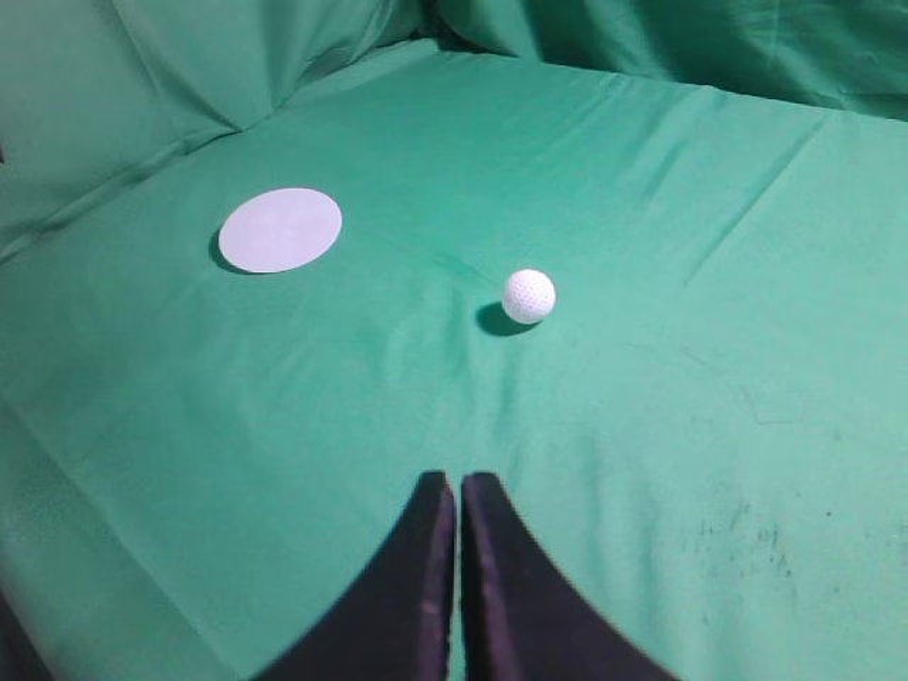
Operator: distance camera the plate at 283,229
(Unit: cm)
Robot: Around 68.9 centimetres.
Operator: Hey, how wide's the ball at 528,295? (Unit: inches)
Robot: That'd be about 1.5 inches.
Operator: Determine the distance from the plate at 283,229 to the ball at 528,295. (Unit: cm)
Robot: My estimate is 29.5 centimetres.
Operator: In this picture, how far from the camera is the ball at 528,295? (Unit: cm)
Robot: Roughly 51.1 centimetres from the viewpoint.
